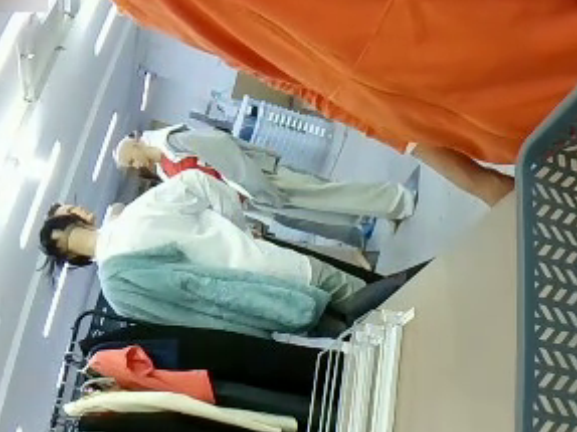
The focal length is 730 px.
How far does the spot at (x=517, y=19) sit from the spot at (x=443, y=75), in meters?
0.084 meters
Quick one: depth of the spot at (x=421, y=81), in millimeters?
652 millimeters
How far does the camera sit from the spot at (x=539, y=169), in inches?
19.9 inches
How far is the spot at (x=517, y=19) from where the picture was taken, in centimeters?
60.4 centimeters
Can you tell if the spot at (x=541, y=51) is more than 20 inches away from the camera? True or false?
true
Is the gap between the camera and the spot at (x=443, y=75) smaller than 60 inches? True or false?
true
